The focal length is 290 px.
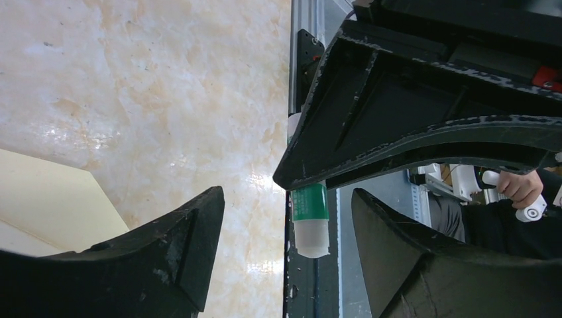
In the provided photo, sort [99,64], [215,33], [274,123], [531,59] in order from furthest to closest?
[274,123] > [215,33] > [99,64] > [531,59]

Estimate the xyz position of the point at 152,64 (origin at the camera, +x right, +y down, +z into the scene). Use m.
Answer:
(-0.147, -0.105, 0.315)

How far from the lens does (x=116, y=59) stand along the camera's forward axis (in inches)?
11.34

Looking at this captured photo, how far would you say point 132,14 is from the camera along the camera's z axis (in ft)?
1.02

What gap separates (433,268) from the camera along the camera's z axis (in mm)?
64

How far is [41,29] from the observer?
0.25 m

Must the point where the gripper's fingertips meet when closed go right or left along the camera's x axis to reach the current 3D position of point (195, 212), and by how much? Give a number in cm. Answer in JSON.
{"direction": "left", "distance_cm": 3.3}

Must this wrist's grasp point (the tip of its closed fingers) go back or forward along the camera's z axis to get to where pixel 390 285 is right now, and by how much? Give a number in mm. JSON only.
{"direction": "back", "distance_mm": 58}

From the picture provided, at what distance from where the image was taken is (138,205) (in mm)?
276

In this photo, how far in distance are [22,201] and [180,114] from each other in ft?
0.53

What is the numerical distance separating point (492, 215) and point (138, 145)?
1.19 metres

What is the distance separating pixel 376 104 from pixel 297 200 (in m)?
0.06

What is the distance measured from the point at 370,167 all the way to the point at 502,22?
0.08 metres

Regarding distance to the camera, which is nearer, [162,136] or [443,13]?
[443,13]

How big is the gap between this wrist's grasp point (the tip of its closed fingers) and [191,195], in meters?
0.20

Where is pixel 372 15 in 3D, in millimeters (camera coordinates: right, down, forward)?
(38, -63, 124)

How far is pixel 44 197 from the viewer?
0.23 meters

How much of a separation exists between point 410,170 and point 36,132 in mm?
782

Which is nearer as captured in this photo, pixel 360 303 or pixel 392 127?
pixel 392 127

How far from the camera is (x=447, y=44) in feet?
0.39

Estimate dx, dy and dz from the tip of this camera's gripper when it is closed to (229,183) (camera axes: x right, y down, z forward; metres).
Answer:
(-0.070, 0.012, 0.209)

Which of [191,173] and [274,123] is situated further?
[274,123]

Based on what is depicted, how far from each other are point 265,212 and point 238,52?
23.3cm

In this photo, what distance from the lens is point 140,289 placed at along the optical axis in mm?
66

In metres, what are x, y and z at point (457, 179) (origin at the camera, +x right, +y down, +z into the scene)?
(0.606, 0.073, 1.003)

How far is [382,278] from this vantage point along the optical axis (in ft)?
0.32

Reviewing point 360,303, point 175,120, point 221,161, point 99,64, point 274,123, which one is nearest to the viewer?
point 99,64
